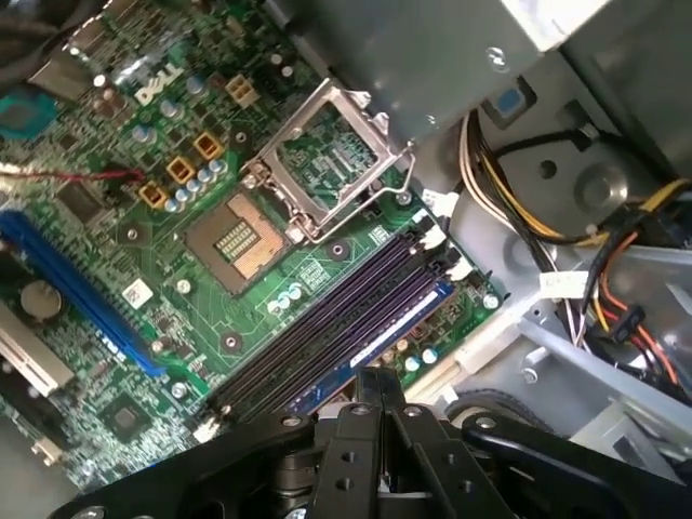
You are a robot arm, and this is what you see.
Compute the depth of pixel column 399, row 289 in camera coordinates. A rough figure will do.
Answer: ~0.22 m
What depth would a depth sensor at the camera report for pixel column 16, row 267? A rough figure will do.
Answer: ~0.21 m
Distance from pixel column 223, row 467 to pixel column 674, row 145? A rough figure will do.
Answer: ~0.24 m
